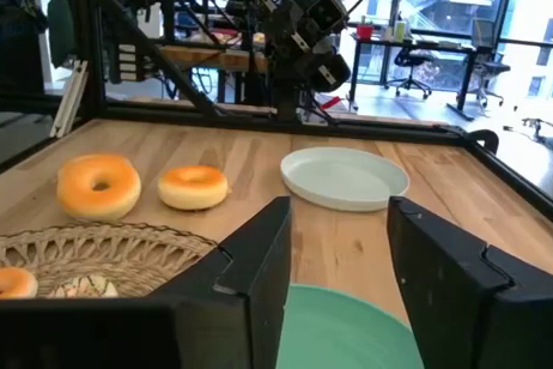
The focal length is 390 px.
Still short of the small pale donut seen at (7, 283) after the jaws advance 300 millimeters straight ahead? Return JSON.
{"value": false}

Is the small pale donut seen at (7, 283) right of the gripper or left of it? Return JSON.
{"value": "left"}

